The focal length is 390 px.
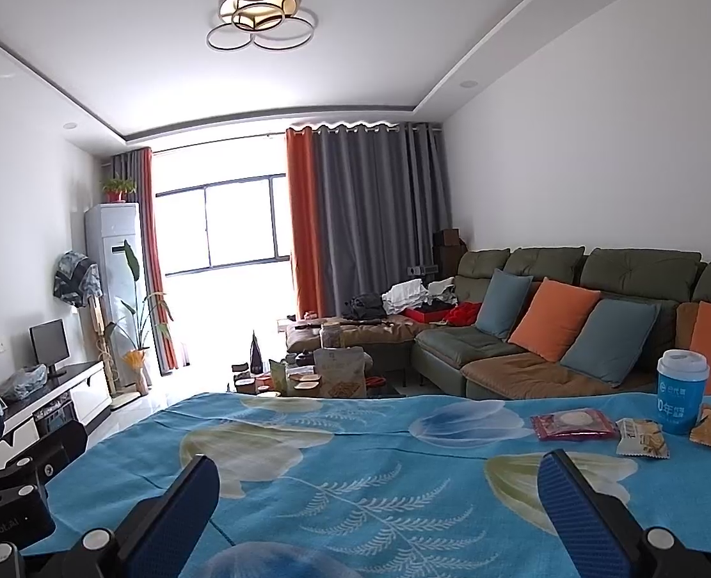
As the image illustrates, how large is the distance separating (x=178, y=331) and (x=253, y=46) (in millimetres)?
2772

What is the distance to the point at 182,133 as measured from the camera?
130.94 inches

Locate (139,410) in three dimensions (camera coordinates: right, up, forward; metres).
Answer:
(-1.666, -0.860, 2.566)

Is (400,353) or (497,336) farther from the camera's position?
(400,353)

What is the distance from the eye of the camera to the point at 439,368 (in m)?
2.044

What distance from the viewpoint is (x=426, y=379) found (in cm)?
229.6

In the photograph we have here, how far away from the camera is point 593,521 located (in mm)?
63

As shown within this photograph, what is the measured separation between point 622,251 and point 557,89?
1.219m

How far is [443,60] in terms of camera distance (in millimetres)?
2619

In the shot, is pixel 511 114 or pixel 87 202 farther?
pixel 87 202

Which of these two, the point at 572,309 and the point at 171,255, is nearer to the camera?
the point at 572,309

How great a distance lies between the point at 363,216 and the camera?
3.840 m

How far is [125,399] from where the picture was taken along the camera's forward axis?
2695 millimetres

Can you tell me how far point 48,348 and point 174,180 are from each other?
222.6 centimetres

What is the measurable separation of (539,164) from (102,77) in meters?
3.026

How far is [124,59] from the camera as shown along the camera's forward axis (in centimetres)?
186.6

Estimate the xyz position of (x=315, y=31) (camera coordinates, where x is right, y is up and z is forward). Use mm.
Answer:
(-275, 1666, 2121)

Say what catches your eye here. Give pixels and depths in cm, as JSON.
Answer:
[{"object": "red wrapper", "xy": [573, 425], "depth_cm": 32.2}, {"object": "blue cup", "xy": [681, 391], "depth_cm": 26.7}, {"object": "white wrapper", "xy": [642, 438], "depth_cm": 25.9}, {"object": "counter", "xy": [348, 521], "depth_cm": 23.3}]
